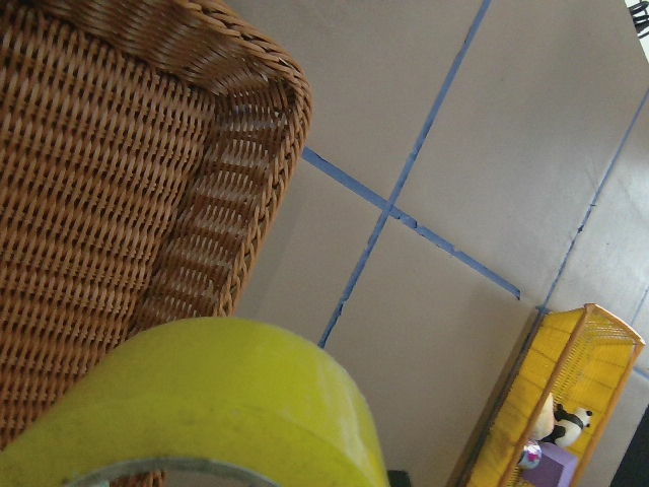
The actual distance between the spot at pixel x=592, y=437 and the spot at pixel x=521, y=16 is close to 29 in.
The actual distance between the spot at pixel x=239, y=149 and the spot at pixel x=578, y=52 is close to 19 in.
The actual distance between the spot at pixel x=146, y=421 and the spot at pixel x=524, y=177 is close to 23 in.
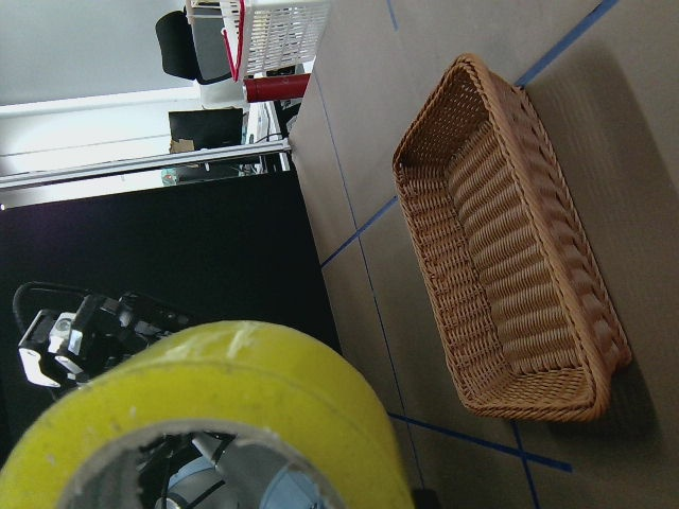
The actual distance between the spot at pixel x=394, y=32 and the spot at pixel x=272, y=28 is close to 22 in.
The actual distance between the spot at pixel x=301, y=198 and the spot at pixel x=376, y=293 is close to 23 in.
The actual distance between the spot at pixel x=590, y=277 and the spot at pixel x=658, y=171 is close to 4 in.
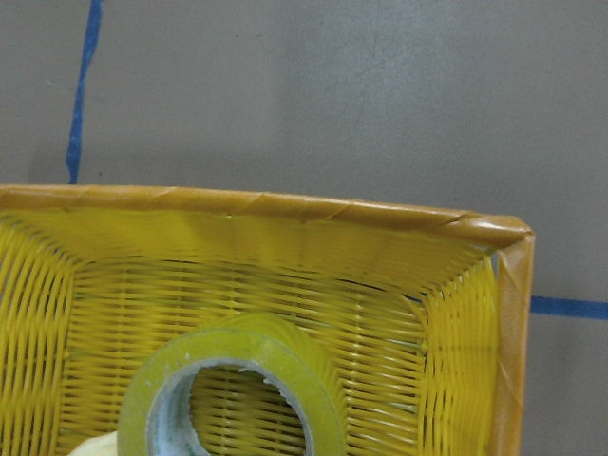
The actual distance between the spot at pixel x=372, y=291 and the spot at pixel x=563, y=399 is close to 5 in.
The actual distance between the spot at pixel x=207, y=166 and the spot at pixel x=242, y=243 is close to 3 in.
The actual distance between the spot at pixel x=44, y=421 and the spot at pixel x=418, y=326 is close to 9 in.
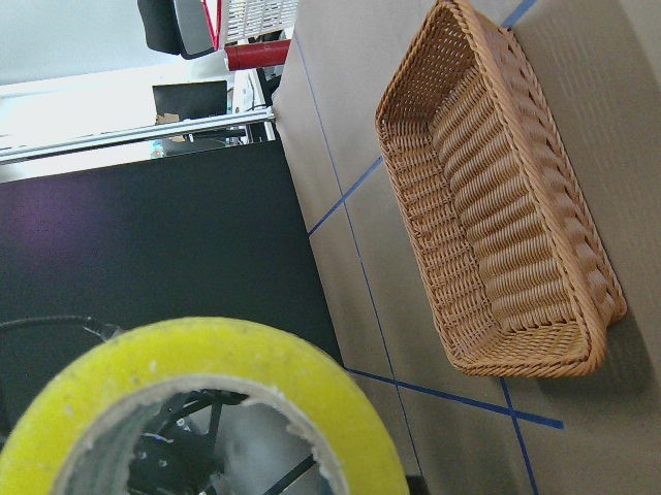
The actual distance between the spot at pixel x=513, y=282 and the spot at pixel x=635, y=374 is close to 6 in.
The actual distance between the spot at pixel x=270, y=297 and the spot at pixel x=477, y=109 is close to 39 in.
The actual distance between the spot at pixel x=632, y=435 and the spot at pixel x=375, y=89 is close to 22 in.
